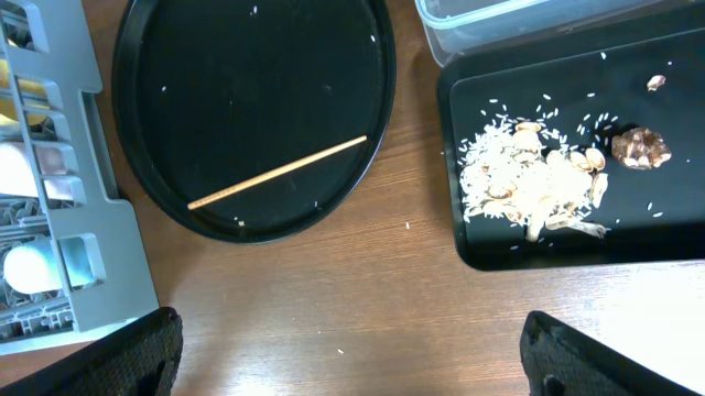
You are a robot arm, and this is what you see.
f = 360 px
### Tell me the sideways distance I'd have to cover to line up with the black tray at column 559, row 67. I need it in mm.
Roughly 185 mm right.

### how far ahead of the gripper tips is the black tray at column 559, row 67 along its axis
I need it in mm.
The black tray at column 559, row 67 is 265 mm ahead.

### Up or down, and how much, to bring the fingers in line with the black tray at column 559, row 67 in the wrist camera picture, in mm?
Offset is 45 mm up.

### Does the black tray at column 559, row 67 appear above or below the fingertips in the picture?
The black tray at column 559, row 67 appears above the fingertips in the picture.

